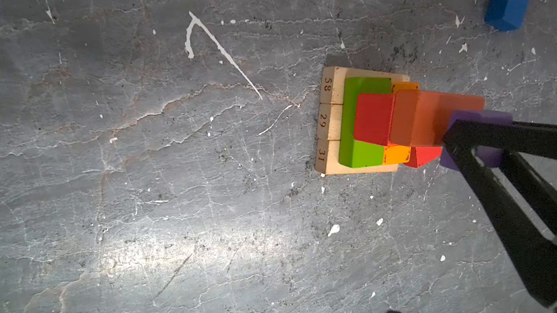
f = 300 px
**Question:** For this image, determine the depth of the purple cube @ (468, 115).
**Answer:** about 15.7 centimetres

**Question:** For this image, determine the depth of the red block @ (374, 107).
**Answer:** about 19.0 centimetres

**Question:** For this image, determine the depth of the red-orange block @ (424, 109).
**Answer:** about 16.5 centimetres

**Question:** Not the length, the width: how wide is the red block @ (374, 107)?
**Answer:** about 2.4 centimetres

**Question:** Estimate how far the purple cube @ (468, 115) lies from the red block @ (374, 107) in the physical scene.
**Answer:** about 4.9 centimetres

